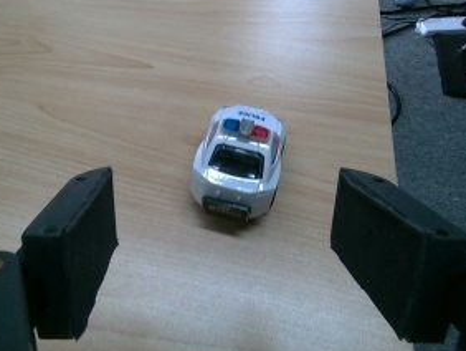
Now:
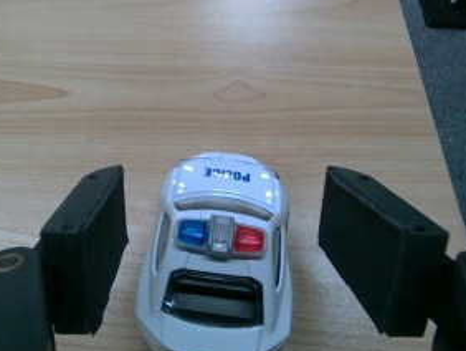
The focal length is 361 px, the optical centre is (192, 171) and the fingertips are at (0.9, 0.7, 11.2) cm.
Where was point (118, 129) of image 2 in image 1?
[183, 92]
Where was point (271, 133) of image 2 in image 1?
[282, 107]
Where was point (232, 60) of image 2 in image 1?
[262, 62]
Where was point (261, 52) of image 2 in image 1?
[283, 60]
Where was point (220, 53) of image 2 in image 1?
[255, 58]
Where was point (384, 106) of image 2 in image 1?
[359, 103]
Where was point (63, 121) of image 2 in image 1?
[148, 82]
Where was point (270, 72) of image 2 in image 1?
[286, 73]
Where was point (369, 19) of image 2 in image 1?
[359, 51]
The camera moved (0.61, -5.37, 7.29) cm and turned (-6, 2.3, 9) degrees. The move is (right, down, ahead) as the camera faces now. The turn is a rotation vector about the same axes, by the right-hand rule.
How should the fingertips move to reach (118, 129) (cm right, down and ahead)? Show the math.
Match in image 1: (183, 92)
Lens distortion: small
Without the rotation = (183, 92) rotated by (6, -2.3, -9) degrees = (152, 55)
Shift in y = 55 − 129 = -74 px
Pixels from centre = 55 − 171 = -116 px
Depth = (focal length × move down − pixels from centre × move ahead) / shift = (361 × (-5.37) − (-116) × 7.29) / (-74) = (-1938.57 − (-845.64)) / (-74) = -1092.93 / (-74) = 14.8 cm
Right of the camera = (x − centre x) × depth / focal length = (118 − 192) × 14.8 / 361 = -3.0 cm
Down from the camera = (y − centre y) × depth / focal length = (129 − 171) × 14.8 / 361 = -1.7 cm
Offset = (right, down, depth) − fingertips = (-3.0, -1.7, 14.8) − (0.9, 0.7, 11.2) = (-3.9, -2.4, 3.6) cm
Between the fingers? no
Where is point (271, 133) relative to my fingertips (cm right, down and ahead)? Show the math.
Match in image 1: (282, 107)
Lens distortion: small
Without the rotation = (282, 107) rotated by (6, -2.3, -9) degrees = (255, 55)
Shift in y = 55 − 133 = -78 px
Pixels from centre = 55 − 171 = -116 px
Depth = (focal length × move down − pixels from centre × move ahead) / shift = (361 × (-5.37) − (-116) × 7.29) / (-78) = (-1938.57 − (-845.64)) / (-78) = -1092.93 / (-78) = 14.0 cm
Right of the camera = (x − centre x) × depth / focal length = (271 − 192) × 14.0 / 361 = 3.1 cm
Down from the camera = (y − centre y) × depth / focal length = (133 − 171) × 14.0 / 361 = -1.5 cm
Offset = (right, down, depth) − fingertips = (3.1, -1.5, 14.0) − (0.9, 0.7, 11.2) = (2.2, -2.2, 2.8) cm
Between the fingers? no
